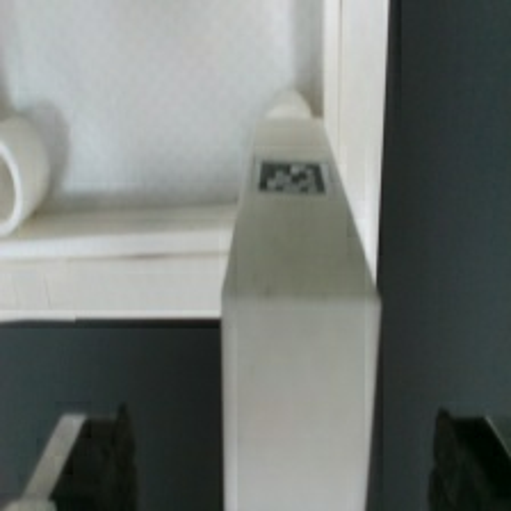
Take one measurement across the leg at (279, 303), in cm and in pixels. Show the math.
Physical span ≈ 3.0 cm
Edge pixels: (222, 303), (377, 303)
Span in pixels = 377 - 222 = 155 px
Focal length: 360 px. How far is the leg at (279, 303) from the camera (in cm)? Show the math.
Depth = focal length · physical span / span in pixels = 360 · 3.0 / 155 = 7.0 cm
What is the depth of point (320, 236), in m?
0.090
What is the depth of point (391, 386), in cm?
23.7
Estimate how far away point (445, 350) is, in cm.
22.8
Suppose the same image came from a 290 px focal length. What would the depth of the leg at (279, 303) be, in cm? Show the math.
Depth = focal length · physical span / span in pixels = 290 · 3.0 / 155 = 5.6 cm
